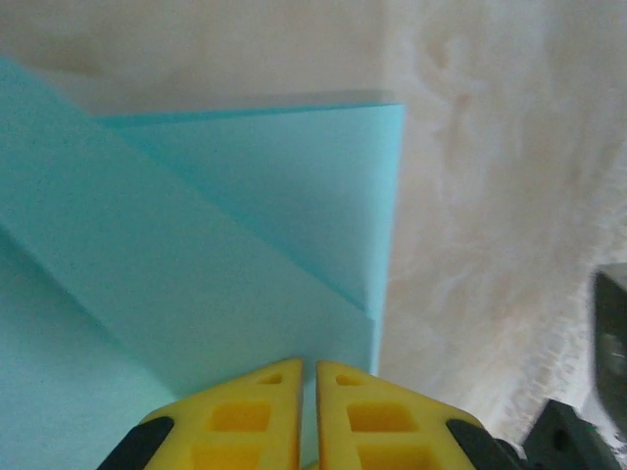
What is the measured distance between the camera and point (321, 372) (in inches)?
3.22

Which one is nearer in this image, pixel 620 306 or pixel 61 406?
pixel 61 406

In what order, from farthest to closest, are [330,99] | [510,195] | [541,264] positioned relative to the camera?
[541,264]
[510,195]
[330,99]

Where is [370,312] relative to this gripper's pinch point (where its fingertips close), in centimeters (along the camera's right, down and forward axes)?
(1.8, -1.2, 2.2)

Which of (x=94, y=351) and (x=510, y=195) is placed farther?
(x=510, y=195)

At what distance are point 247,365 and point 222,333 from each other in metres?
0.01

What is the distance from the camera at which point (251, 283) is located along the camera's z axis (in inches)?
3.13

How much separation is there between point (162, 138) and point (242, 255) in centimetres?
2.6

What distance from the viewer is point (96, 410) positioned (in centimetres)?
6.9

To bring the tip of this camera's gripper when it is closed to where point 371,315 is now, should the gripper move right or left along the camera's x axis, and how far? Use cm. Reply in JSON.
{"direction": "right", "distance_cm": 1.9}

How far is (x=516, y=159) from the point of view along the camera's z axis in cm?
15.2

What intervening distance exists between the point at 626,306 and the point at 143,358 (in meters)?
0.10

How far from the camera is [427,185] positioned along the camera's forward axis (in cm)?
11.6

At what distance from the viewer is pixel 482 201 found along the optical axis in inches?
5.62

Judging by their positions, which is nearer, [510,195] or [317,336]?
[317,336]

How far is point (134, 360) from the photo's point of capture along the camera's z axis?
0.07 meters

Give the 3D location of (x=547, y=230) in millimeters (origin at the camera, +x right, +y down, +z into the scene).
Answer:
(126, -4, 201)

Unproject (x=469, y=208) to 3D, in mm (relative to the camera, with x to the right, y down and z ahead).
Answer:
(58, -11, 138)

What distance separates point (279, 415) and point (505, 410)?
24.9 cm

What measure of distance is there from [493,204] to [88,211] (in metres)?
0.14

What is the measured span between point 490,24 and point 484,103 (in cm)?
2.2

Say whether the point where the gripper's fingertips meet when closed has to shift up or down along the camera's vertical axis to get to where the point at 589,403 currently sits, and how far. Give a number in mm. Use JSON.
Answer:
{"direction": "down", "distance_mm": 180}

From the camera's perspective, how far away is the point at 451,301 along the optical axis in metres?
0.15

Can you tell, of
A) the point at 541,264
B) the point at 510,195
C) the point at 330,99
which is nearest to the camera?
the point at 330,99

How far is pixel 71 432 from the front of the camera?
67mm

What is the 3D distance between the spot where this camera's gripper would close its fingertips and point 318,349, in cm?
0.8

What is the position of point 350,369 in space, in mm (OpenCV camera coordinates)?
(9, 28, 83)
